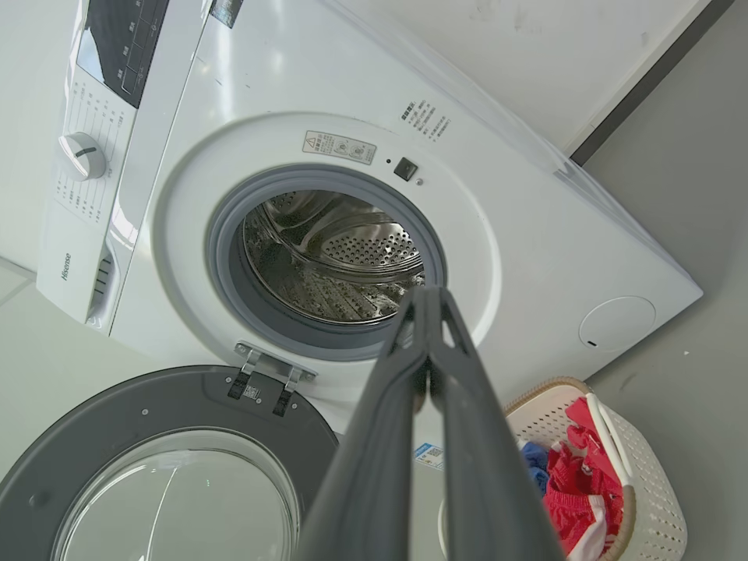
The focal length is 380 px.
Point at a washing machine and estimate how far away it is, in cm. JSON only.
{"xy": [298, 176], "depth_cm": 46.8}
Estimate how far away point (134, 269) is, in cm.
52.8
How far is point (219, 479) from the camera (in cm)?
54.4
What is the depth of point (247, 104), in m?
0.404
